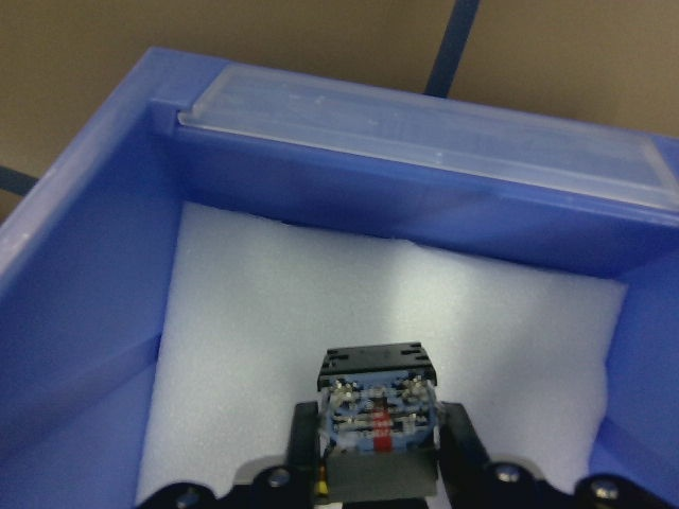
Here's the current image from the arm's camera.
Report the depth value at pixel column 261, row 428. 19.4 cm
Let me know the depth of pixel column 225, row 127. 15.2 cm
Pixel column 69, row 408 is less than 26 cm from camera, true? yep
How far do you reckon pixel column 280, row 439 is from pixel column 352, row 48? 16.7 cm
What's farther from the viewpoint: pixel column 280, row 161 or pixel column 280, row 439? pixel column 280, row 439
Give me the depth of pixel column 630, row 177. 15.4 cm
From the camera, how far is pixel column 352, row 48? 21.6 cm
